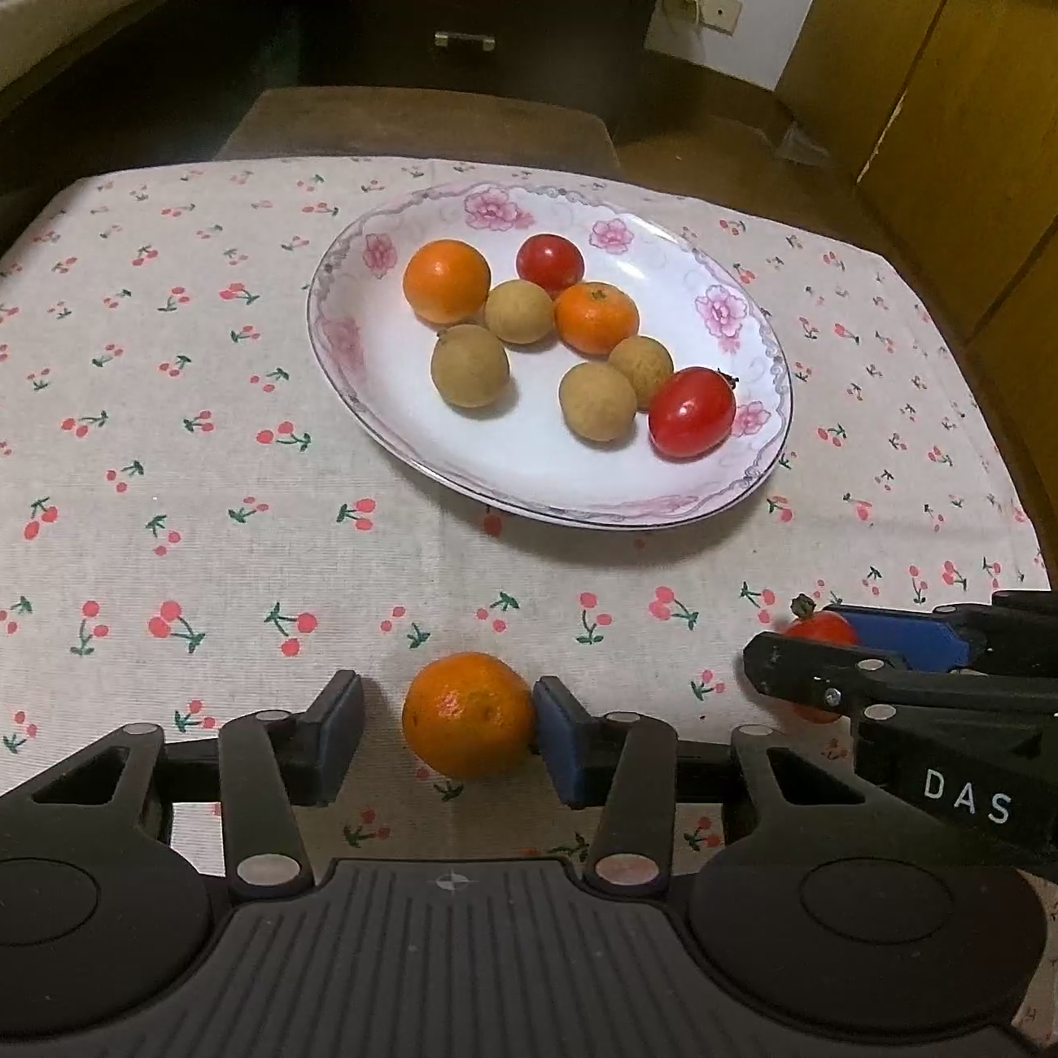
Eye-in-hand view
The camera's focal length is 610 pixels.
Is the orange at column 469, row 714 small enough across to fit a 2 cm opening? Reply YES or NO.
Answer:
NO
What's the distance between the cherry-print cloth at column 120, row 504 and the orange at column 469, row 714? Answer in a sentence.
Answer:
Measured in 3D, the distance from the cherry-print cloth at column 120, row 504 to the orange at column 469, row 714 is 14 cm.
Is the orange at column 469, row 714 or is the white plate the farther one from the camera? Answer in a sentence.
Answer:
Of the orange at column 469, row 714 and the white plate, the one with the larger depth is the white plate.
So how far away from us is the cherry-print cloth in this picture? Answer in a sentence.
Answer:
The depth at the cherry-print cloth is 19 cm.
